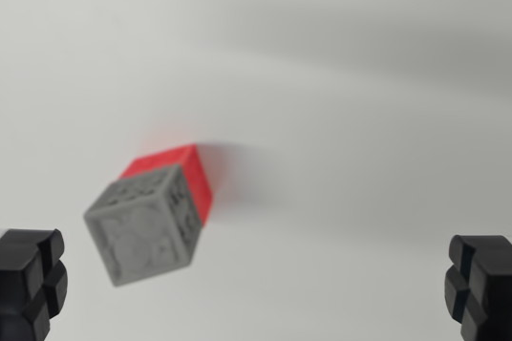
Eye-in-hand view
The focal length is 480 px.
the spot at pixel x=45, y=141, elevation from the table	0.0cm
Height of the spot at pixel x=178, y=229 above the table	10.5cm
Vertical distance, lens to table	38.4cm
